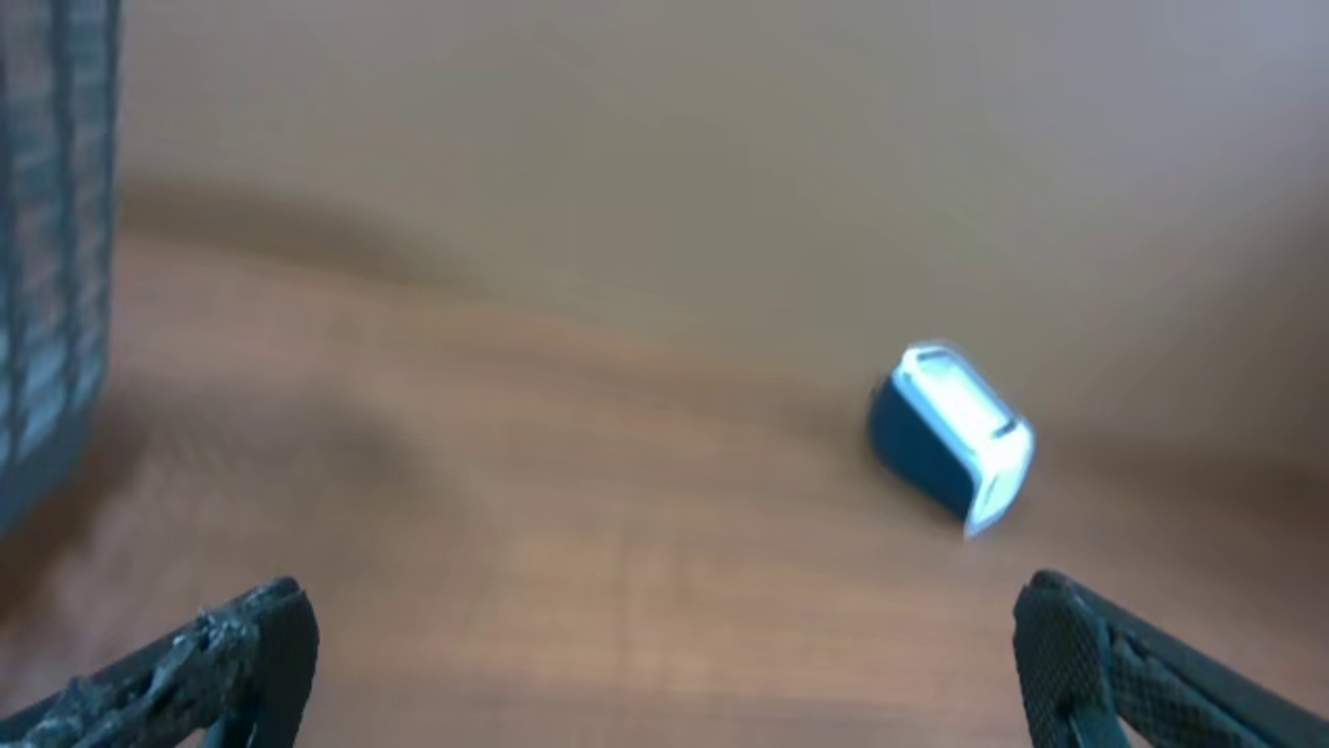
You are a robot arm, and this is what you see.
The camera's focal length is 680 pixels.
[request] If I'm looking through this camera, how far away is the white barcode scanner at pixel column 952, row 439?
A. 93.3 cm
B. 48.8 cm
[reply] B.
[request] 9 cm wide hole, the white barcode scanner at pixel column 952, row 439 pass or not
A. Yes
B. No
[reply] B.
